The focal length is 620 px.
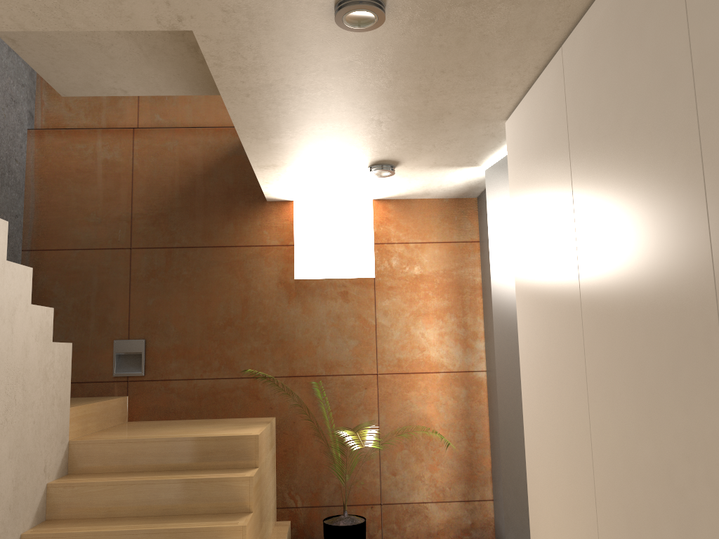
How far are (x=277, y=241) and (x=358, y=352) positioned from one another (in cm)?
102

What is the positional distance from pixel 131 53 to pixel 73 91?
0.62 m

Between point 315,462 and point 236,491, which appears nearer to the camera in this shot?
point 236,491

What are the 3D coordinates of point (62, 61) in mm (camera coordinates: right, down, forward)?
(-1463, -1025, 3064)

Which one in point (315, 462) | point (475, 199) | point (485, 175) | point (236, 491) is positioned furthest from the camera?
point (475, 199)

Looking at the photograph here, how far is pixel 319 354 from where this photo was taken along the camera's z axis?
4570 millimetres

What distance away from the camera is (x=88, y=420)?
12.3ft

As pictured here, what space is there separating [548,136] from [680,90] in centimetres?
97

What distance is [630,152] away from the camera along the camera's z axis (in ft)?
6.09

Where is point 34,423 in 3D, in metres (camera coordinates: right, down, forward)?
(-1.60, 0.76, 3.07)

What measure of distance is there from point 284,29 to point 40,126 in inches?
134

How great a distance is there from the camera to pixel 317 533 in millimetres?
4398

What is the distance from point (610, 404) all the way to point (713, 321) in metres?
0.64

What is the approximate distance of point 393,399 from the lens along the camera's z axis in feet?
14.9

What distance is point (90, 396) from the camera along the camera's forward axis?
4.46 m

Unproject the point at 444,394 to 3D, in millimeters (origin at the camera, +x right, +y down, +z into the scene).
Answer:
(620, 913, 4563)

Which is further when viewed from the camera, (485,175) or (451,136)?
(485,175)

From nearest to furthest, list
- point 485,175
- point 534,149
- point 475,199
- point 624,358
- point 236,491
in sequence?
1. point 624,358
2. point 534,149
3. point 236,491
4. point 485,175
5. point 475,199

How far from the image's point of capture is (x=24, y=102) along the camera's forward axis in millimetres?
4681

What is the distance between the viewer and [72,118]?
15.9 feet

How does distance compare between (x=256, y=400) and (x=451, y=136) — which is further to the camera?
(x=256, y=400)

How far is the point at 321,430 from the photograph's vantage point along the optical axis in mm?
4496

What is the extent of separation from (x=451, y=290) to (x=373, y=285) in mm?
586
